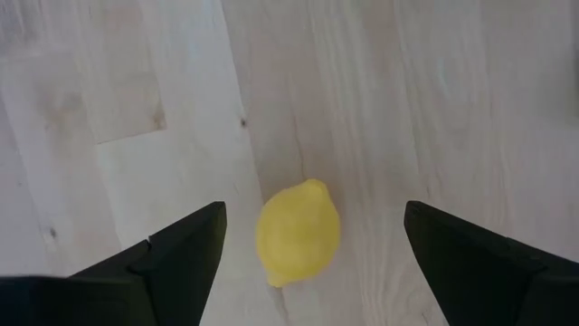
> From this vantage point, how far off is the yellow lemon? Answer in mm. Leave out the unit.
136
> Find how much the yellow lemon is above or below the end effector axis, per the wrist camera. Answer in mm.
down: 17
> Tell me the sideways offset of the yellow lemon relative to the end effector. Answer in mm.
left: 7
